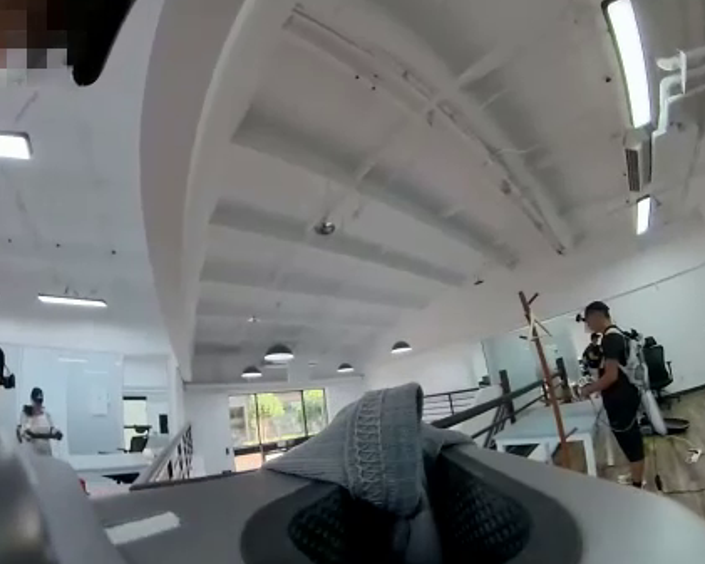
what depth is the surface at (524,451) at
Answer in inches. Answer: 79.2
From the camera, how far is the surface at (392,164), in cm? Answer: 278.5
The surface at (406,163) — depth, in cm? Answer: 274.4
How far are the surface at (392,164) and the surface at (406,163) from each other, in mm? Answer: 152
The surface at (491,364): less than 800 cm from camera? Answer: Yes
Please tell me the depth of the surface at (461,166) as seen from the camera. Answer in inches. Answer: 107.9
